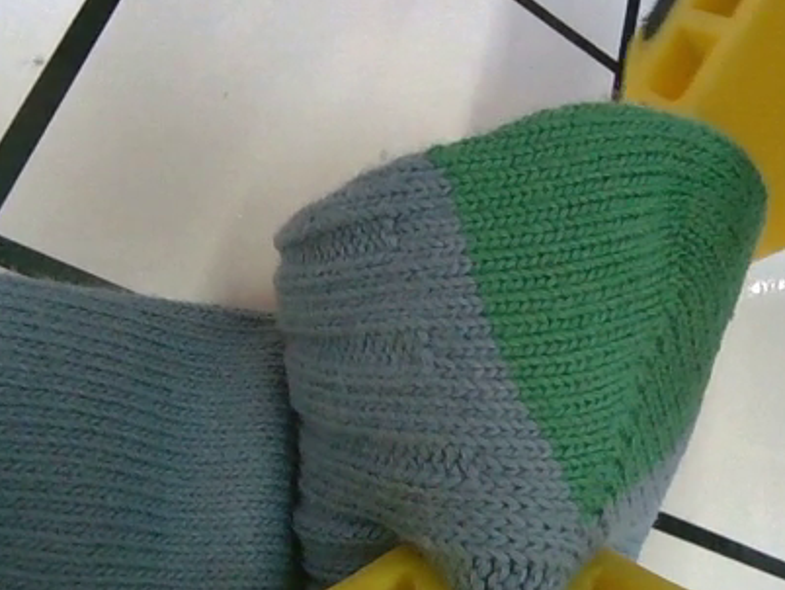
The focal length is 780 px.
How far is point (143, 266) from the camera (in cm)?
11.1
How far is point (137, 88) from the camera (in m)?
0.117
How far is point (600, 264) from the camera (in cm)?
8.0
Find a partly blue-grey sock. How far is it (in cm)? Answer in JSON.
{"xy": [506, 303], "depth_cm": 7.8}
